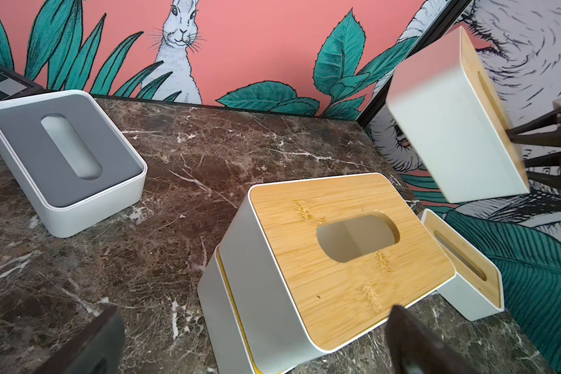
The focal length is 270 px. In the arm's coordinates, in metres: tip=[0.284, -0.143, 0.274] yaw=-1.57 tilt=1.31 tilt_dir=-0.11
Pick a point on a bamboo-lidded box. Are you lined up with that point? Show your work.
Bamboo-lidded box: at (343, 255)
Spot straight below the gripper: below the image
Offset right in the image ≈ 0.117 m
Offset up in the image ≈ 0.089 m
Image right, in the arm's axes = (cos(yaw), sin(yaw)) = (cos(-1.57), sin(-1.57)) = (0.001, -1.000)
Image up, in the arm's axes = (-sin(yaw), cos(yaw)) = (1.000, 0.001)
Move = offset right * image right + offset up * image up = 0.117 * (0.001, -1.000) + 0.089 * (1.000, 0.001) = (0.089, -0.117) m
New position = tip + move = (0.284, -0.143) + (0.089, -0.117) = (0.373, -0.260) m
Distance to move = sqrt(0.089^2 + (-0.117)^2) = 0.147 m
Lined up (within 0.02 m)? 0.147 >= 0.02, so no
